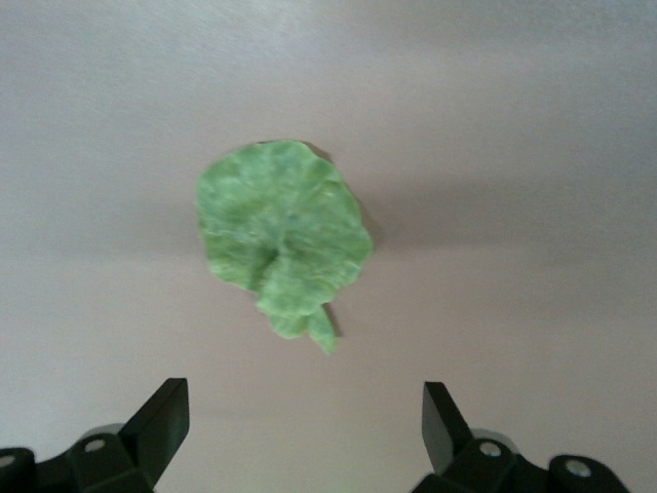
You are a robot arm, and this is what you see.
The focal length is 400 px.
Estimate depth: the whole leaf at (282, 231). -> Approximately 244 mm.
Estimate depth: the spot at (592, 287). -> Approximately 249 mm.
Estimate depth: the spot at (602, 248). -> Approximately 235 mm.
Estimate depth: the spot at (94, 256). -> Approximately 275 mm.
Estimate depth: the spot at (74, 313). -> Approximately 306 mm.
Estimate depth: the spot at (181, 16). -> Approximately 194 mm.
